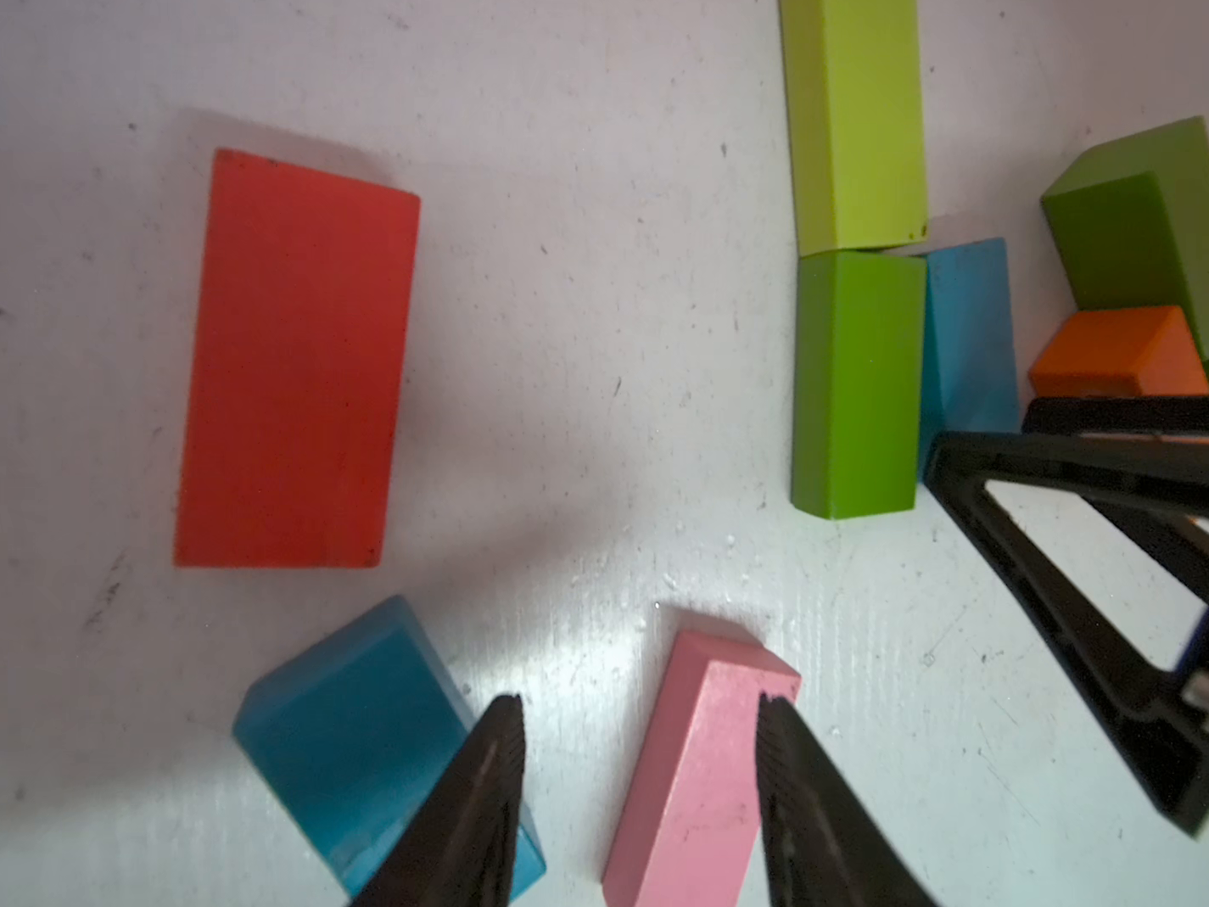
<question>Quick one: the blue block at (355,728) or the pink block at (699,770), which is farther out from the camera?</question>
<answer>the pink block</answer>
